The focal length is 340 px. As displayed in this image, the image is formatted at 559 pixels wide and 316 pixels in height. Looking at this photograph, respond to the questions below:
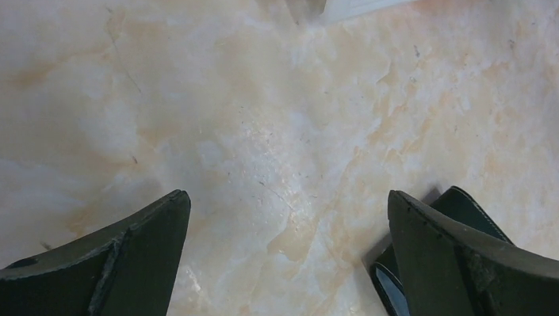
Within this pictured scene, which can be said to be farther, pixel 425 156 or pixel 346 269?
pixel 425 156

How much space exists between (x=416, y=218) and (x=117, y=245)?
0.303 feet

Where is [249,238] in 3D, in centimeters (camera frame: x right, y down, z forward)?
(-1.8, 5.0, 21.1)

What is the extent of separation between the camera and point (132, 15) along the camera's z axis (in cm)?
18.3

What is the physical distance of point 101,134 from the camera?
17.5cm

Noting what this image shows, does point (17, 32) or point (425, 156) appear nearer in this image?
point (17, 32)

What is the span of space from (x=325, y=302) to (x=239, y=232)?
0.083 metres

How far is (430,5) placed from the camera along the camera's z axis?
29.8 cm

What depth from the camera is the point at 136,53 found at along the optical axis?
18.4 centimetres

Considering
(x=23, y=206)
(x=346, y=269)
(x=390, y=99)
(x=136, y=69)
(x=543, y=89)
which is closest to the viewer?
(x=23, y=206)

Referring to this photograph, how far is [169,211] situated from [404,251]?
87mm

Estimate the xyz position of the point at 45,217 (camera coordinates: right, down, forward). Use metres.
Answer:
(-0.111, 0.028, 0.163)

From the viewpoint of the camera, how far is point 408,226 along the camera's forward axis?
122 millimetres

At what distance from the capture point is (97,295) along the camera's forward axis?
3.15 inches

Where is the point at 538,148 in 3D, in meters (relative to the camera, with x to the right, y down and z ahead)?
(0.296, -0.011, 0.379)

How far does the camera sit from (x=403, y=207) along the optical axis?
12.8cm

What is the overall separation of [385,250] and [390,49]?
0.517ft

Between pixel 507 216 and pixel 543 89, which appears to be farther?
pixel 543 89

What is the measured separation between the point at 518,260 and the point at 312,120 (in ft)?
0.558

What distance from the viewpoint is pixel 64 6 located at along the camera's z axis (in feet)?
0.554

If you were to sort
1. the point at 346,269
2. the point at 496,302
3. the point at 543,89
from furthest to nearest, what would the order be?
the point at 543,89 > the point at 346,269 > the point at 496,302

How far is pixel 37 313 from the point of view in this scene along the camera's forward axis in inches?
2.44

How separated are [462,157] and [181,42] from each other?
0.263 meters
